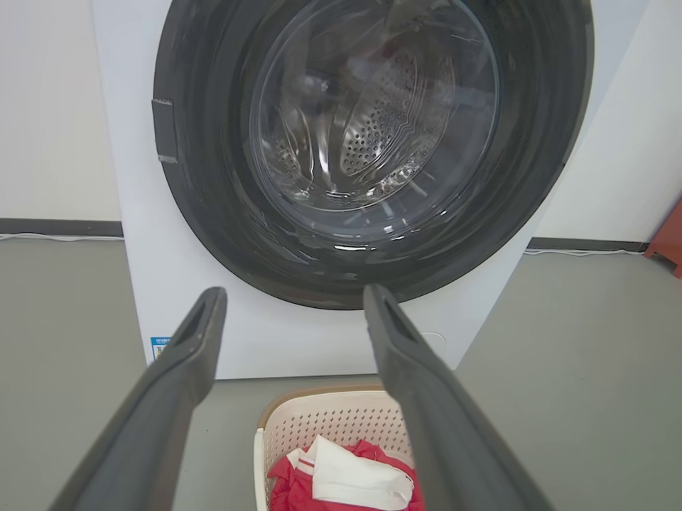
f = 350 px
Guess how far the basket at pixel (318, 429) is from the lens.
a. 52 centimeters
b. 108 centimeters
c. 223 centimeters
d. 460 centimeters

a

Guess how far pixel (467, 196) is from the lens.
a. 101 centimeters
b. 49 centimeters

b

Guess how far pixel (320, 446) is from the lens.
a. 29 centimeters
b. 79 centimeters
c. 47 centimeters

c

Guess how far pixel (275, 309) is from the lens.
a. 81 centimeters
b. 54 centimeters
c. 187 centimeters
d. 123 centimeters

b

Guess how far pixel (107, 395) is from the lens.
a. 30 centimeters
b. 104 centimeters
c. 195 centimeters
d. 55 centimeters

d

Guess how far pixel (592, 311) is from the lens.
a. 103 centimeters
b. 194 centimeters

a

